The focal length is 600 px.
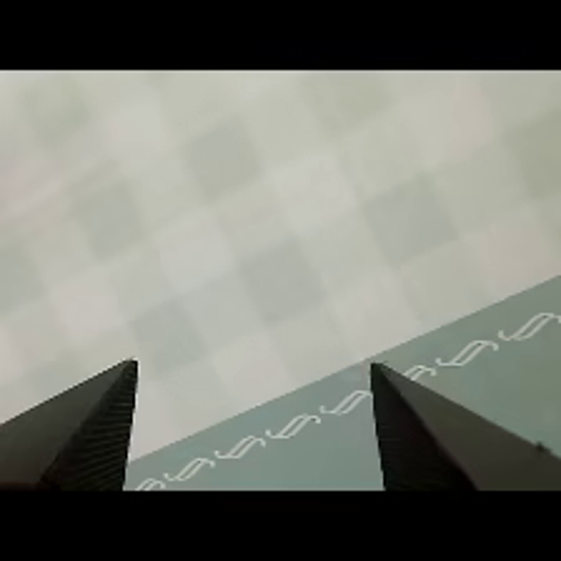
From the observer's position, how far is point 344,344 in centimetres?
33.4

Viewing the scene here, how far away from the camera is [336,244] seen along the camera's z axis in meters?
0.33

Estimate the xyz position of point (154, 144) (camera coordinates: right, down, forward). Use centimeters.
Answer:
(-6.2, -8.5, 35.0)

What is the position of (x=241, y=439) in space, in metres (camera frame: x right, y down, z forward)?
(-0.011, 0.087, 0.351)

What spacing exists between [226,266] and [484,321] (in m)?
0.14

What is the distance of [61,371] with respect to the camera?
1.224 feet

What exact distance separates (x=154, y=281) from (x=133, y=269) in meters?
0.01

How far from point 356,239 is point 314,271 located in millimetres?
29

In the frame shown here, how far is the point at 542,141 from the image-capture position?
1.001ft

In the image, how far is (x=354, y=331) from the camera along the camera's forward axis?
333mm

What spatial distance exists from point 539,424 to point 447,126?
6.45 inches

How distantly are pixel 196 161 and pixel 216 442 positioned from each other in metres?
0.16

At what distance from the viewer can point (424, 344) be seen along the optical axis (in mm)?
325

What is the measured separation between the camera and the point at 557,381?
1.024 feet

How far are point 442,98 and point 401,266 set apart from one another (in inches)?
3.54

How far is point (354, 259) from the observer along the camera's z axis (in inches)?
12.99

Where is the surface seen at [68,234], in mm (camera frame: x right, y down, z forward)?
(-117, -34, 366)

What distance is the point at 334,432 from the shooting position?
33.9 cm
